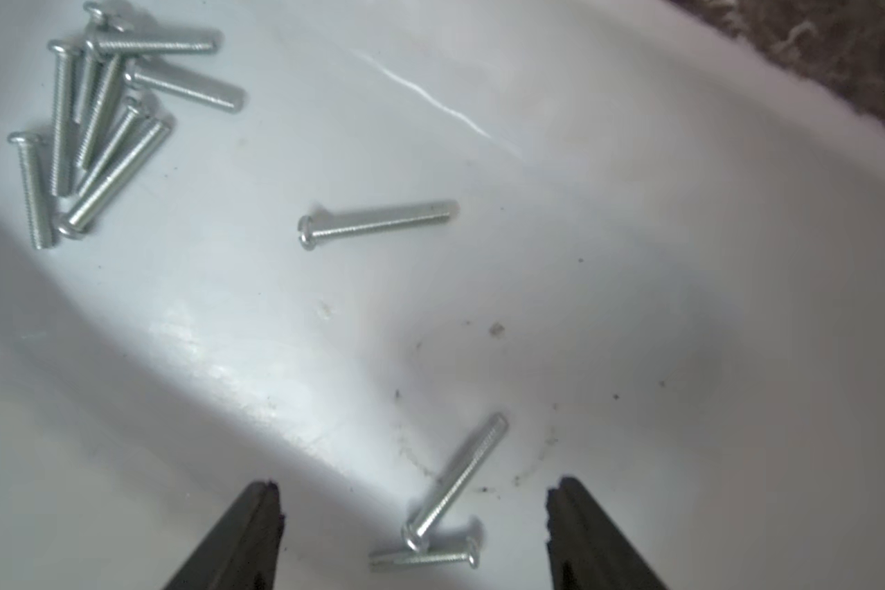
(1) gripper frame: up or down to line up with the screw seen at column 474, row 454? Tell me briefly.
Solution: Go down.
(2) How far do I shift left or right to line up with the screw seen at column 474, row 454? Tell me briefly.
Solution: 19 mm right, more or less.
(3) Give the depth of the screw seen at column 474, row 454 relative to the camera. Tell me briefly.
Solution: Maybe 137 mm.
